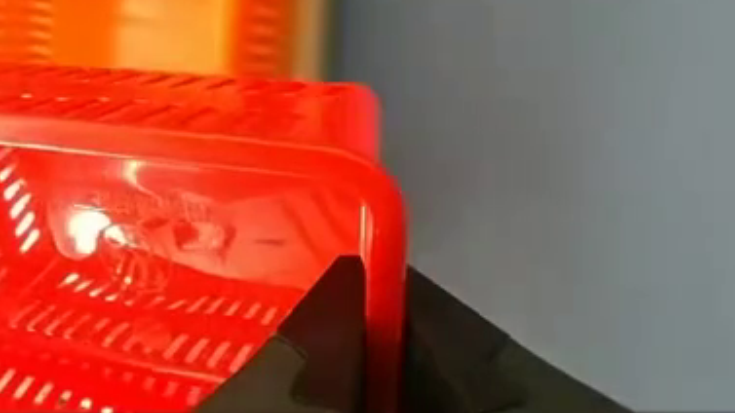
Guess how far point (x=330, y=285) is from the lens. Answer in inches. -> The distance between the lens and point (x=330, y=285) is 3.6in.
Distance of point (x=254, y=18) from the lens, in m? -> The estimated depth of point (x=254, y=18) from the camera is 0.262m.
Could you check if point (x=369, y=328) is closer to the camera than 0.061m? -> No.
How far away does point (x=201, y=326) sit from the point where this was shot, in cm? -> Point (x=201, y=326) sits 18.2cm from the camera.
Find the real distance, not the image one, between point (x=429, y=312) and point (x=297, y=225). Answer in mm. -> Going straight from point (x=429, y=312) to point (x=297, y=225) covers 88mm.
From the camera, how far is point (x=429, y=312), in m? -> Point (x=429, y=312) is at a depth of 0.083m.
